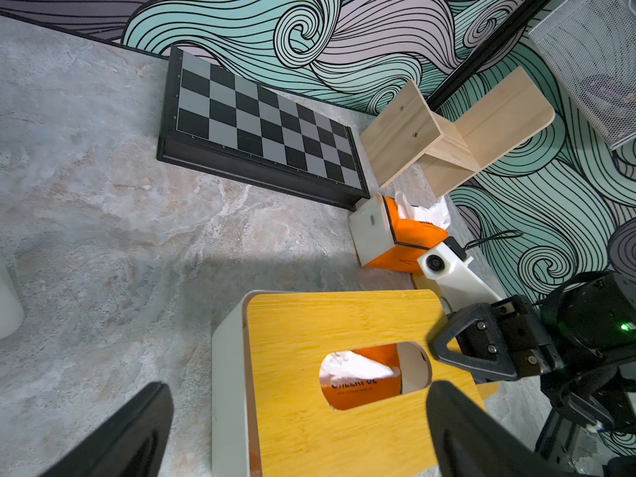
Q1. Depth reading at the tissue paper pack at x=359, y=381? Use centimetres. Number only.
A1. 22.7

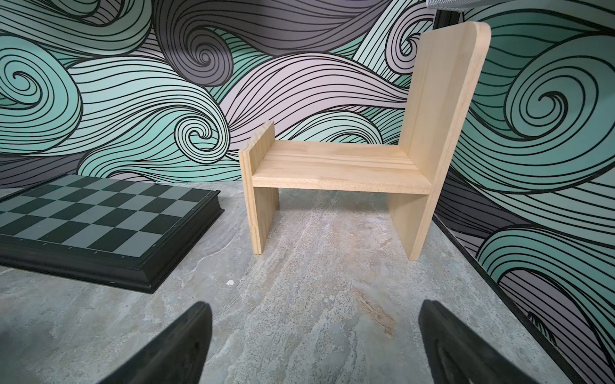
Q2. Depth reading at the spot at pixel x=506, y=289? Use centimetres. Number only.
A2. 32.8

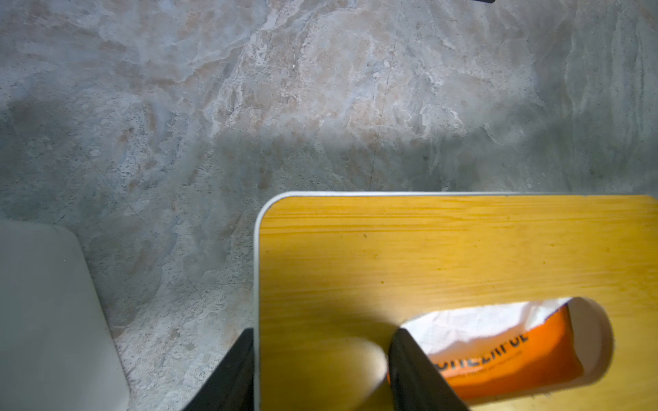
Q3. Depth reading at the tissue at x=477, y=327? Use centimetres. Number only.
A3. 10.1

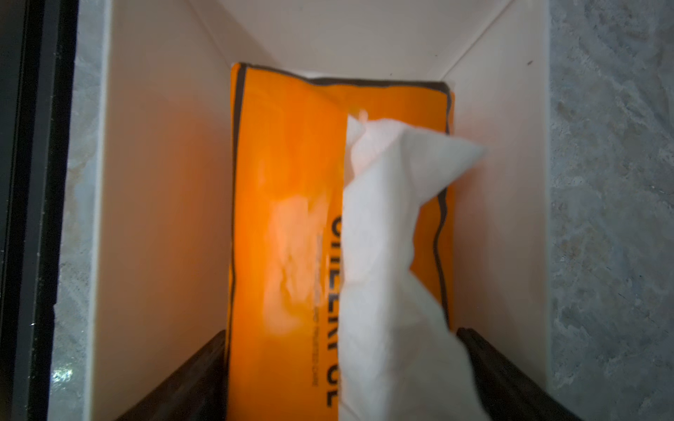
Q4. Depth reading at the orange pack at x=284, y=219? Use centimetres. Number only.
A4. 7.5

